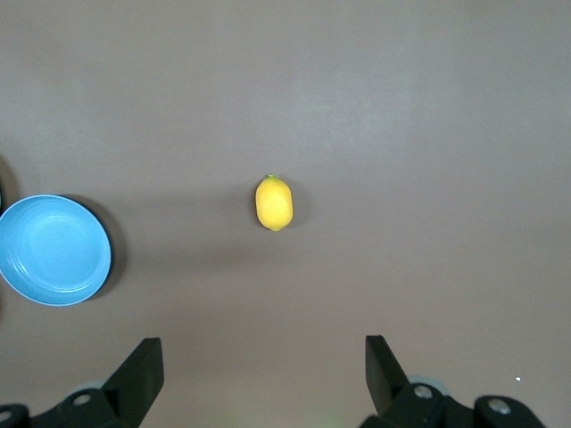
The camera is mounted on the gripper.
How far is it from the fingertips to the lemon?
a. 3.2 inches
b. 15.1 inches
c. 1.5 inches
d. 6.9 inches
b
